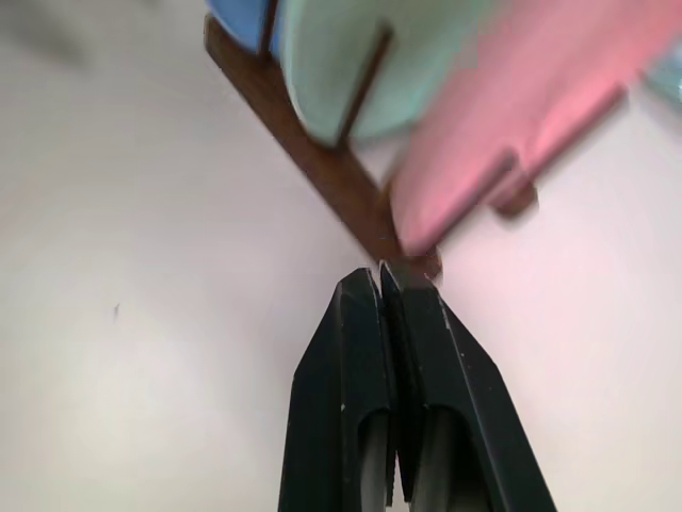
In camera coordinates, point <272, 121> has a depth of 0.24 m.
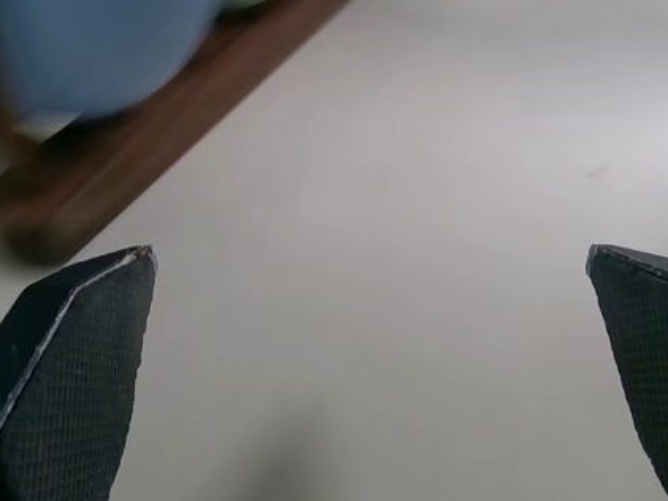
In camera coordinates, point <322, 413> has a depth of 0.15 m.
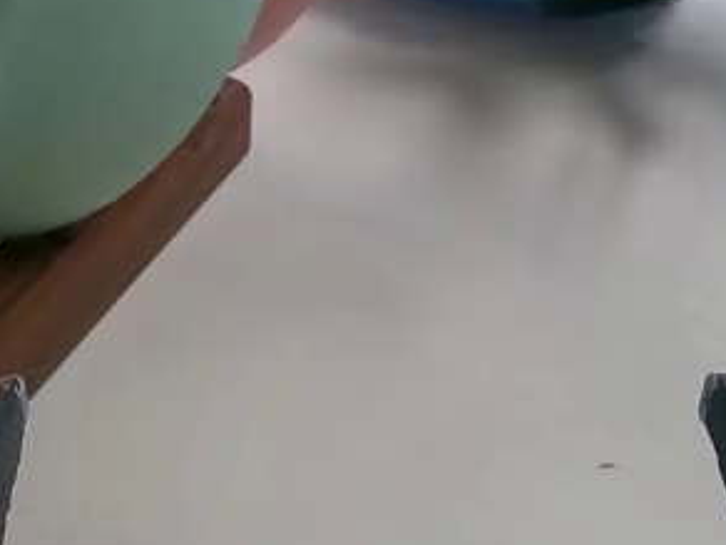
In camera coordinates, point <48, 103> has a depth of 0.19 m.
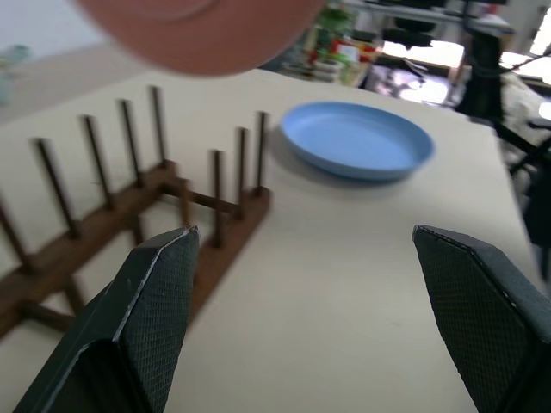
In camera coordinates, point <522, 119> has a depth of 1.05 m.
